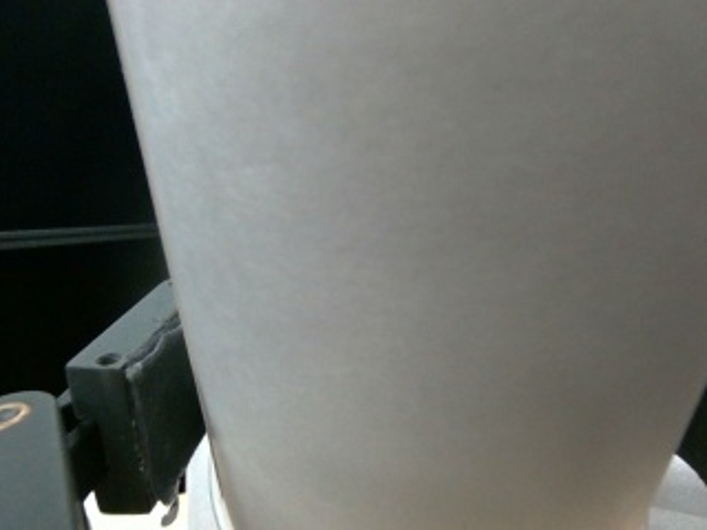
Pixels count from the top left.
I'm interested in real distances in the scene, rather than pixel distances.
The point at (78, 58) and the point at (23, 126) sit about 24 cm from each other.
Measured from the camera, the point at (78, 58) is 121 cm away.
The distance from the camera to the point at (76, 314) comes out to 120 cm.
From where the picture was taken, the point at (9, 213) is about 107 cm away.
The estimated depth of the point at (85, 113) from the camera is 121 cm.
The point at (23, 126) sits 110 cm from the camera.
